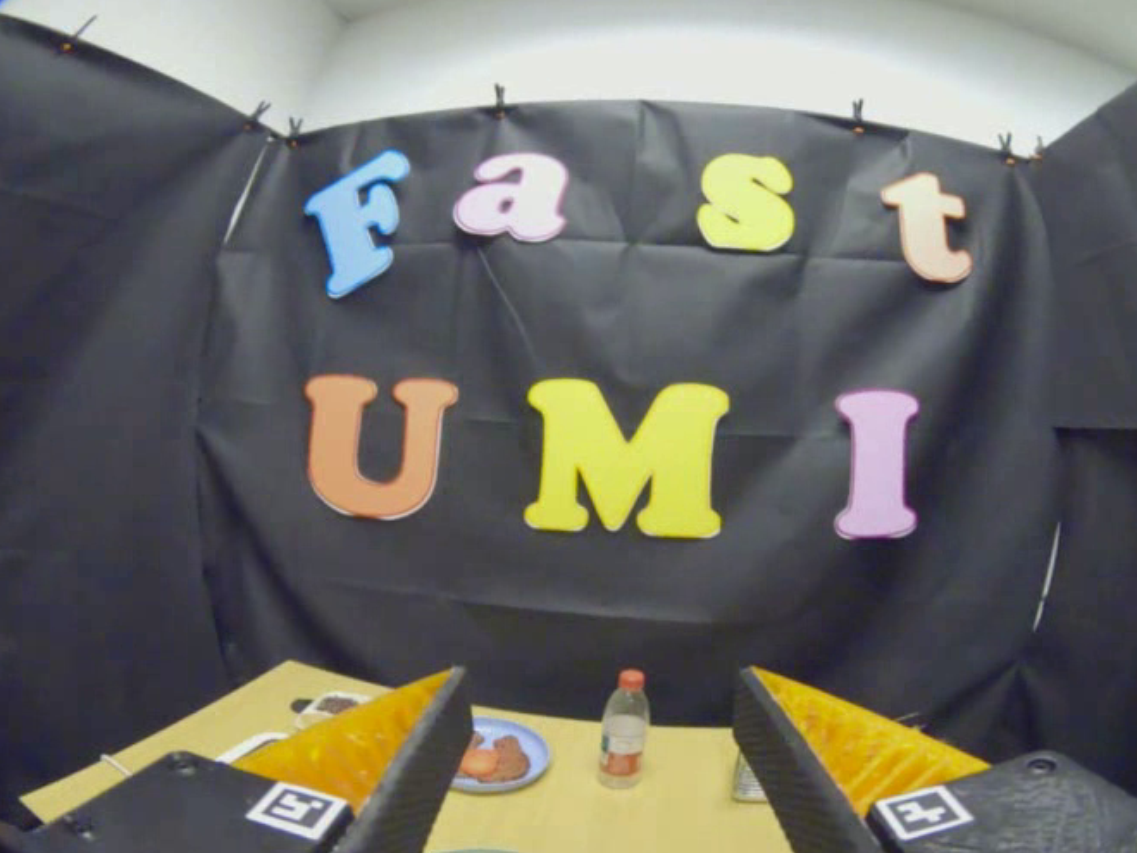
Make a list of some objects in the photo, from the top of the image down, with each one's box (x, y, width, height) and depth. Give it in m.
- black curtain: [202, 102, 854, 634]; 0.972 m
- blue letter: [305, 150, 107, 148]; 1.014 m
- yellow letter: [696, 153, 98, 99]; 0.977 m
- pink letter: [453, 153, 115, 90]; 1.006 m
- orange letter: [879, 172, 93, 111]; 0.937 m
- orange letter: [305, 374, 153, 146]; 0.991 m
- yellow letter: [525, 379, 204, 160]; 0.975 m
- pink letter: [834, 389, 86, 150]; 0.931 m
- clear bottle: [598, 669, 51, 119]; 0.620 m

